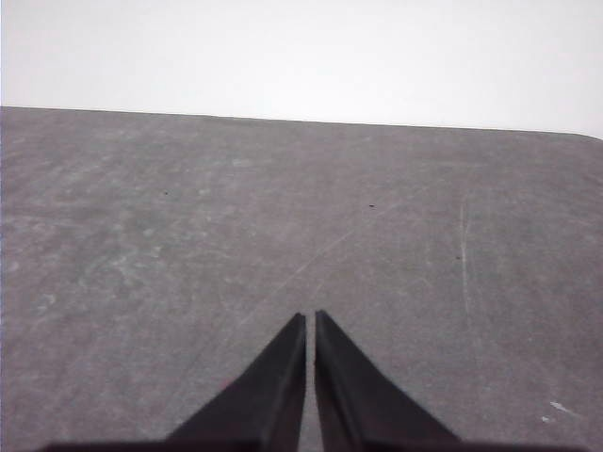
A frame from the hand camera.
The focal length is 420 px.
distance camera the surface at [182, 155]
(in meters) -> I'd estimate 0.561 meters.
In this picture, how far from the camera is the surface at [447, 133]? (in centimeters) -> 66.9 centimeters, roughly.
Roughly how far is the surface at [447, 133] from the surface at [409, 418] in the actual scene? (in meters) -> Best guess: 0.654 meters.
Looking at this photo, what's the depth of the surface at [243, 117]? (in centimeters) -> That's 70.1 centimeters.
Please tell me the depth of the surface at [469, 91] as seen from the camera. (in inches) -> Its depth is about 25.7 inches.
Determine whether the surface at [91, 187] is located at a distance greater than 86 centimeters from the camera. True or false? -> false
